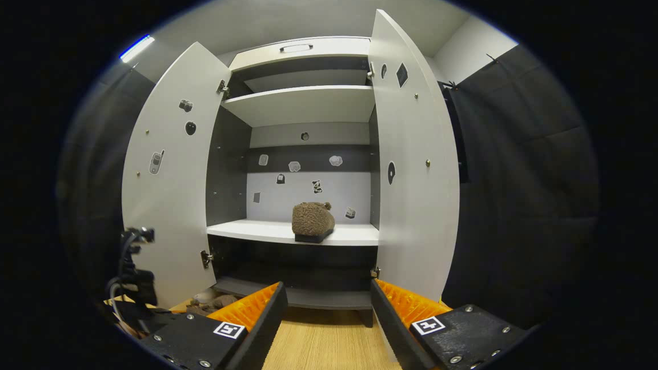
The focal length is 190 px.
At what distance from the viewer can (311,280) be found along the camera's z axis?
493 mm

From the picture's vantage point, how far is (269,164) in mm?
716

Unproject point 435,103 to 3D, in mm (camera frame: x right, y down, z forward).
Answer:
(105, -94, 142)

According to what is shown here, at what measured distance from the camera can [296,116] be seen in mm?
638

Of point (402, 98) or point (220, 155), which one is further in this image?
point (220, 155)

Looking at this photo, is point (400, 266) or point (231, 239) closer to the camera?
point (400, 266)

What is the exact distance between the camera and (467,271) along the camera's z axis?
0.618 metres

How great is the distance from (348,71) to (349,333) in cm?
94.2

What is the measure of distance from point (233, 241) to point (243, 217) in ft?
0.474

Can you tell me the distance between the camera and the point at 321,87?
0.445 metres

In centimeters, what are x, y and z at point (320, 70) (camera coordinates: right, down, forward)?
(-2.6, -46.7, 53.3)

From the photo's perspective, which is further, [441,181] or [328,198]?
[328,198]

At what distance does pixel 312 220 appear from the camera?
14.23 inches

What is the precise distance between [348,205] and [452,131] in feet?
1.916

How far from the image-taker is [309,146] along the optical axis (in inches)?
28.16

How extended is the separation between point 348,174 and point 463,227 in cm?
66.9

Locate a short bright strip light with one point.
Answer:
[135,47]

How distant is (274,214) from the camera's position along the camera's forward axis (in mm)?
707
